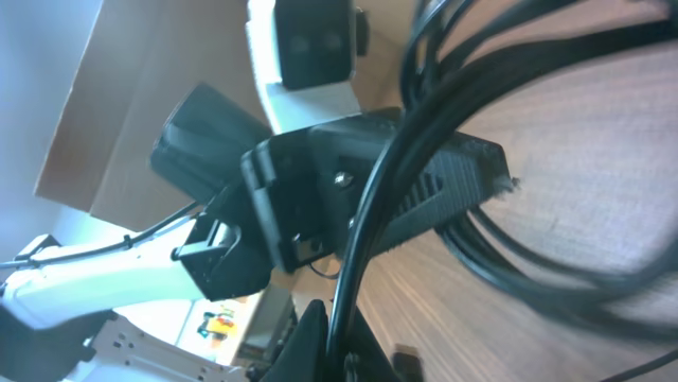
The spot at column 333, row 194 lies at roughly 15 centimetres from the camera.
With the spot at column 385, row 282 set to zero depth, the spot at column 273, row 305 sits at 173 centimetres.
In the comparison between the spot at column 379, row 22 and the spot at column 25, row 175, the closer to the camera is the spot at column 379, row 22.
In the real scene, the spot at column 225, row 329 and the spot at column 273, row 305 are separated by 35 centimetres, point to point.
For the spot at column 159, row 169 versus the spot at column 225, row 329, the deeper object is the spot at column 225, row 329.
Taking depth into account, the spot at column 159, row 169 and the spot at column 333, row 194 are 14 centimetres apart.
